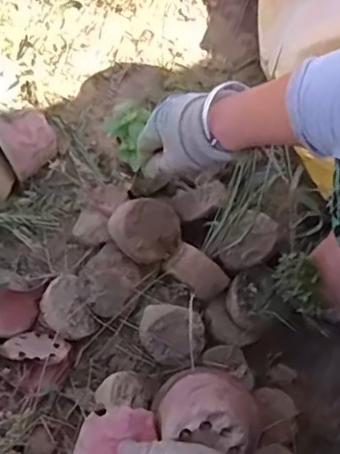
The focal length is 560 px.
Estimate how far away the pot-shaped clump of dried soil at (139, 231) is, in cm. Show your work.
Endpoints: (107, 230), (181, 230)
True size ≈ 8.5 cm
Size in pixels = 181 - 107 = 74 px
Distance from the camera = focal length × true size / size in pixels = 560 × 8.5 / 74 = 64.3 cm
